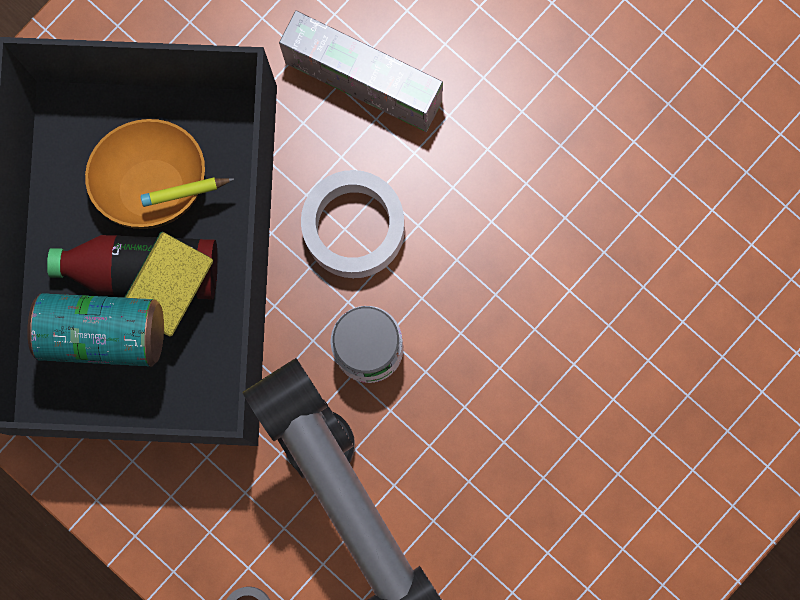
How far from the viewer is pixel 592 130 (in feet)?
6.901

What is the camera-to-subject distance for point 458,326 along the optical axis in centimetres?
208.1

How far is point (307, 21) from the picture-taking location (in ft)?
6.652

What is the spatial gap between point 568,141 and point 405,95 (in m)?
0.196

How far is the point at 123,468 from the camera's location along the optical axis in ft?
6.790

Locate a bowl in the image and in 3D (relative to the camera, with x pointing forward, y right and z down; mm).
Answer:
[143, 171], at (2097, -269, -135)

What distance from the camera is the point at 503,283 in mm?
2086

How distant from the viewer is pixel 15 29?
303.7 cm

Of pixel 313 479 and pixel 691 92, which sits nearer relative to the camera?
pixel 313 479

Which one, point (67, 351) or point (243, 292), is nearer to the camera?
point (67, 351)

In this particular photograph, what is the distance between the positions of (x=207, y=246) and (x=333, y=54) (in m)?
0.233

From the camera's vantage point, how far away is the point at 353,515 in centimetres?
182.9

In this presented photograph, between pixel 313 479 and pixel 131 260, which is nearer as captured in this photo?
pixel 313 479

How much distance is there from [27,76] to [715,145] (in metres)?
0.720

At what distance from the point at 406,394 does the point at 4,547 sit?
3.558ft

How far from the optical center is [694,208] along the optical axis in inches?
82.36

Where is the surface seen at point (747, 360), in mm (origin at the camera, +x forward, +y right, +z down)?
(2072, 360, 63)

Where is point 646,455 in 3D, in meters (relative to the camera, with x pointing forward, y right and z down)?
(2.062, 0.254, 0.160)
